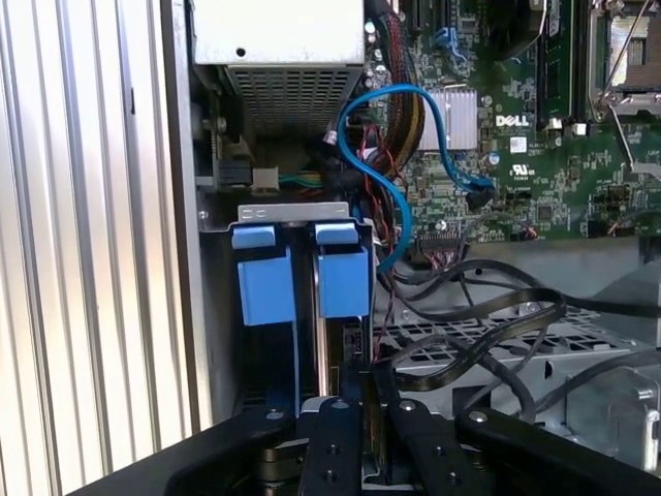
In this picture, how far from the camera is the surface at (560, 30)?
Roughly 28.5 cm.
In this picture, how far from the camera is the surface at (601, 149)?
Roughly 32.0 cm.
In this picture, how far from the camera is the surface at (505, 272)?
Roughly 32.9 cm.
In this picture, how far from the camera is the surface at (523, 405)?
Roughly 23.7 cm.
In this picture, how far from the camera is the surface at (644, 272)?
Roughly 26.0 cm.
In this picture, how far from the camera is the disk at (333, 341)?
Roughly 17.5 cm.
